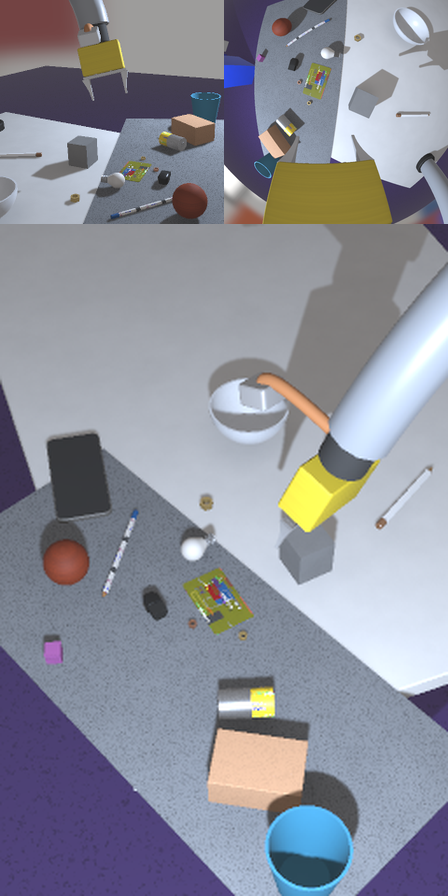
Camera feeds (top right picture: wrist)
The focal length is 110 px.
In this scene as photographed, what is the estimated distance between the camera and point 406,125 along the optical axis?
27.2cm

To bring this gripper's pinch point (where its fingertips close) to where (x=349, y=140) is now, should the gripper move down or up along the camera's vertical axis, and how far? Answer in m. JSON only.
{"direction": "down", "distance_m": 0.048}

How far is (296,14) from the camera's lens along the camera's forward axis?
0.208m

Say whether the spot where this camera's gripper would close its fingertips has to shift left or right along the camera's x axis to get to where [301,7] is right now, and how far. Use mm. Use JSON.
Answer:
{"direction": "left", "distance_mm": 80}

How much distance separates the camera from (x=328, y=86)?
0.264 meters

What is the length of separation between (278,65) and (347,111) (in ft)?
0.783

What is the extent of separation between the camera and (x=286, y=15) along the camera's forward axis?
0.210 meters

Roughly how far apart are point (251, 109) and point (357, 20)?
1622 millimetres

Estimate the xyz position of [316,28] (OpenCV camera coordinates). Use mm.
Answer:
(-47, -224, 222)

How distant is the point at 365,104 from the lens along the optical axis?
0.216 metres

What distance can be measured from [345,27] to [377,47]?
98 millimetres

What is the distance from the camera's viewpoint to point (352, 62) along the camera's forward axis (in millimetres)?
243

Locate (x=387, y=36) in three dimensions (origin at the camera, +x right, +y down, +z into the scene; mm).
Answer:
(141, -198, 212)

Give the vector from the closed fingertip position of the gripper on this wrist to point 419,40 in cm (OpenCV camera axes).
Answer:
(24.9, -22.6, 4.2)

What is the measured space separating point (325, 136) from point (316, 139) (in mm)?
32

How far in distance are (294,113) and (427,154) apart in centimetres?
51.0

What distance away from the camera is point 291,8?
20.1cm

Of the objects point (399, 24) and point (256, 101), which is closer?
point (399, 24)

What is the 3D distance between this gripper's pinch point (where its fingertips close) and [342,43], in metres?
0.226

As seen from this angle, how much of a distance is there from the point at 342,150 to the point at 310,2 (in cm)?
46.6

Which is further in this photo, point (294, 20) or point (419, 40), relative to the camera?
point (294, 20)

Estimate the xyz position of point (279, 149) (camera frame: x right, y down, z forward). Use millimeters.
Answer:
(-174, 119, 283)

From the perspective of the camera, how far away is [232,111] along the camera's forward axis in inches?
50.07

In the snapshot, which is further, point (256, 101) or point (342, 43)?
point (256, 101)

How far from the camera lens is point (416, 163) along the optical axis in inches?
12.05
